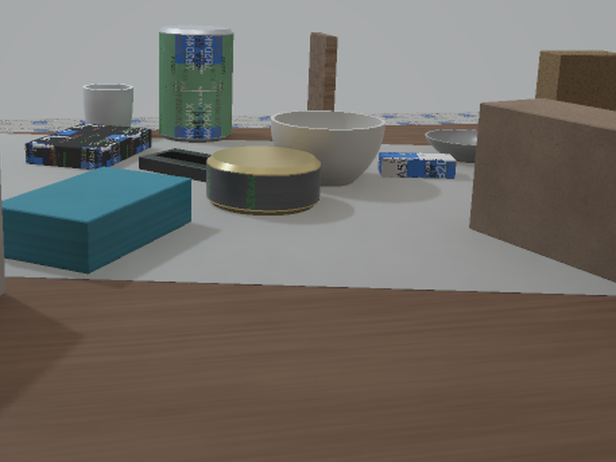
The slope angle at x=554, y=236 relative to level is 90 deg.
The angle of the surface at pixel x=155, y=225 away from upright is 0 deg.
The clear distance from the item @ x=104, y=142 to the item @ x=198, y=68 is 37 millimetres.
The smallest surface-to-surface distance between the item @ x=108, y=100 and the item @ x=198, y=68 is 26 millimetres.
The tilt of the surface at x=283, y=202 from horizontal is 90 deg.
